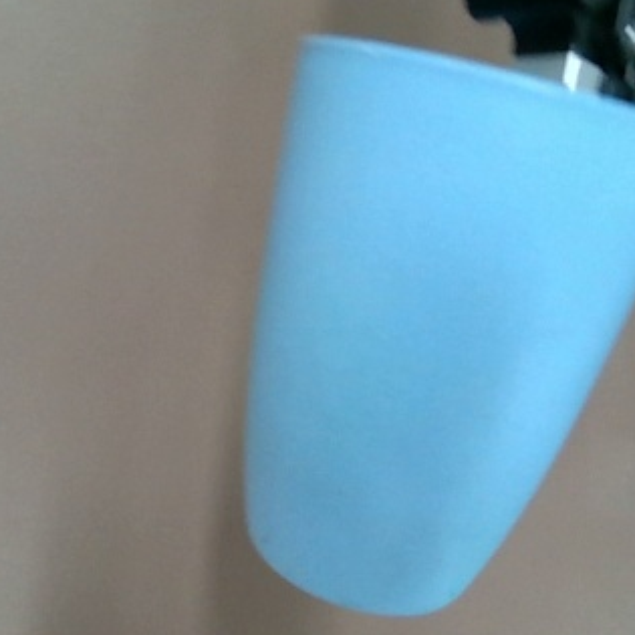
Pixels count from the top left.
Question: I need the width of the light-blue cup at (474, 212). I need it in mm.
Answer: about 90mm

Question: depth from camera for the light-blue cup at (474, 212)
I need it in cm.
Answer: about 17.3cm

